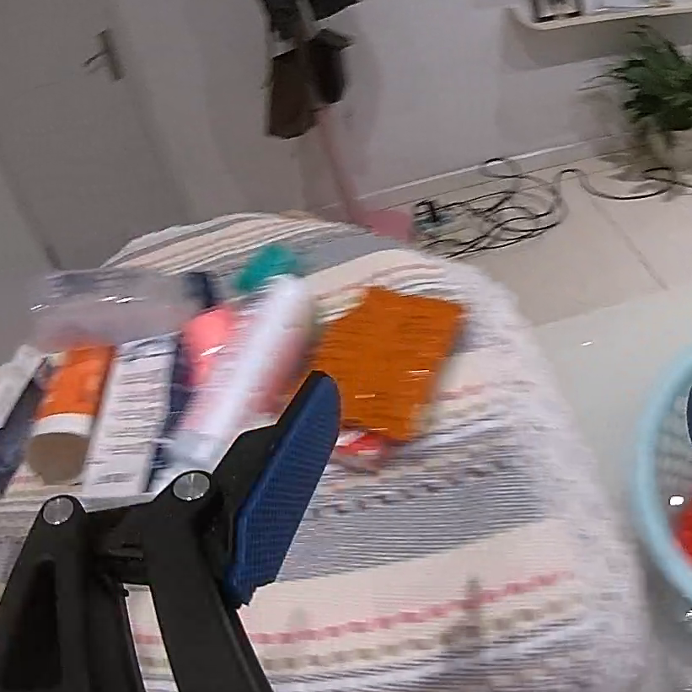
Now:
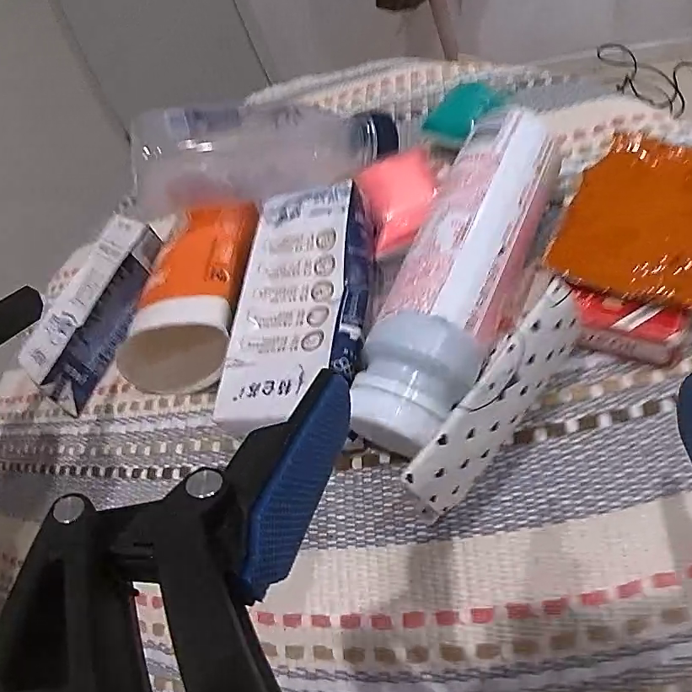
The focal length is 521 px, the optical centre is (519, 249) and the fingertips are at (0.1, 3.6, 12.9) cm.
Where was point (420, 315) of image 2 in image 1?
[196, 433]
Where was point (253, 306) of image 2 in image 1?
[109, 422]
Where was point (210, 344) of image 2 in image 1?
[81, 448]
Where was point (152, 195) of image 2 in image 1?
[44, 337]
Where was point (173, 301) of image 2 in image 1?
[58, 416]
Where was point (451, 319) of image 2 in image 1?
[217, 436]
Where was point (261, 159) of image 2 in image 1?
[117, 312]
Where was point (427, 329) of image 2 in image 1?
[202, 442]
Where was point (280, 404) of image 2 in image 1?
[120, 488]
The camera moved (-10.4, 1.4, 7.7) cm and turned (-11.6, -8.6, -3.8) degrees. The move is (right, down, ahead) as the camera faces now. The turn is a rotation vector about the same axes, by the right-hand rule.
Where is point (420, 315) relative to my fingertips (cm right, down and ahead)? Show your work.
Same point in image 1: (196, 433)
Lens distortion: too large to triangulate
Depth by eye ≈ 18.8 cm
Right of the camera = (x - centre x) * depth / focal length = (420 - 519) * 18.8 / 521 = -3.6 cm
Down from the camera = (y - centre y) * depth / focal length = (315 - 249) * 18.8 / 521 = 2.4 cm
From the fingertips = (right, down, depth) - fingertips = (-3.6, 2.4, 18.8) - (0.1, 3.6, 12.9) = (-3.7, -1.2, 5.9) cm
Between the fingers? no
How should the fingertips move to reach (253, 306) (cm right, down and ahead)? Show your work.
Same point in image 1: (109, 422)
Lens distortion: too large to triangulate
Depth by eye ≈ 21.0 cm
Right of the camera ≈ -11.9 cm
Down from the camera ≈ 2.6 cm
From the fingertips = (right, down, depth) - fingertips = (-11.9, 2.6, 21.0) - (0.1, 3.6, 12.9) = (-12.0, -1.0, 8.1) cm
Between the fingers? no
